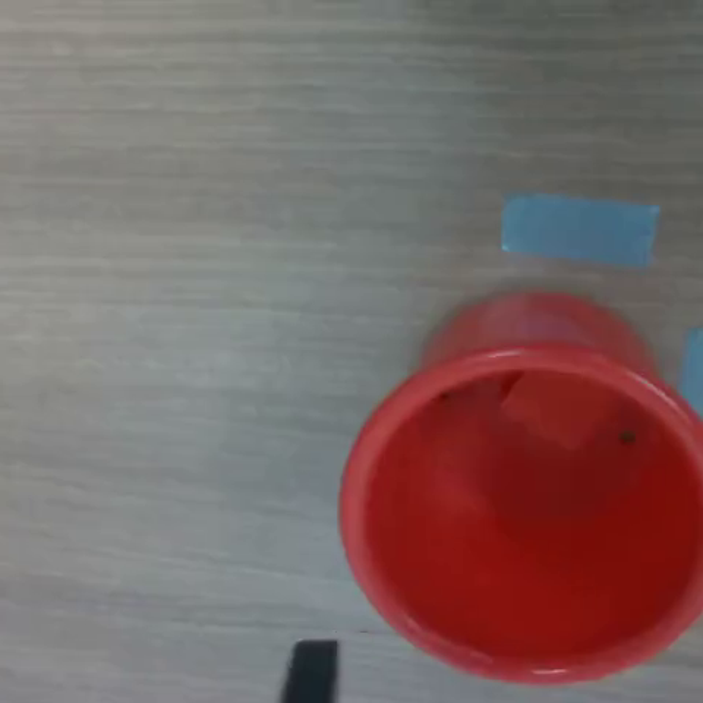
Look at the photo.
Question: gripper aperture needed for the small blue tape scrap seen at 609,233? Tell me briefly.
Answer: The breadth of the small blue tape scrap seen at 609,233 is about 1.8 cm.

Question: What is the distance between the camera and the small blue tape scrap seen at 609,233? Tell me briefly.
Answer: From the lens, the small blue tape scrap seen at 609,233 is about 26.4 cm away.

